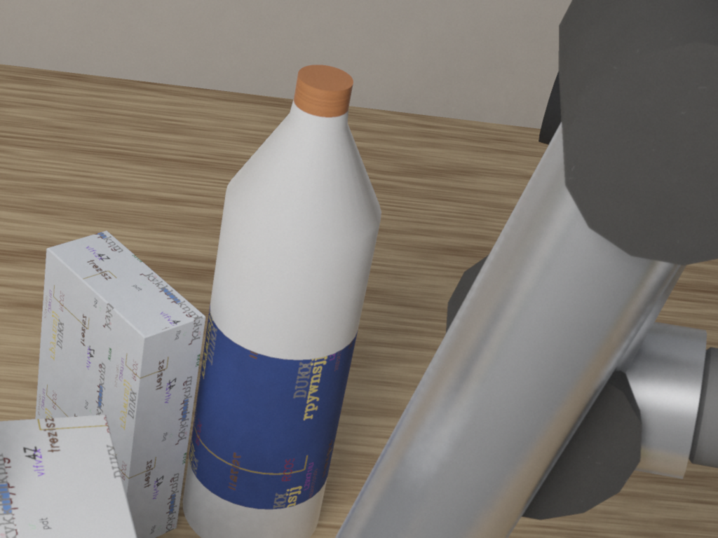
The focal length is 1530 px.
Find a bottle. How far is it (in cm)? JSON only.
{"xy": [282, 321], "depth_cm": 84.8}
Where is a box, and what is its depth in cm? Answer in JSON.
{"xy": [123, 366], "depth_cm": 86.6}
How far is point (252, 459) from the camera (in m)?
0.903
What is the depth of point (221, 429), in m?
0.902
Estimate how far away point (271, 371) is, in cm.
86.7
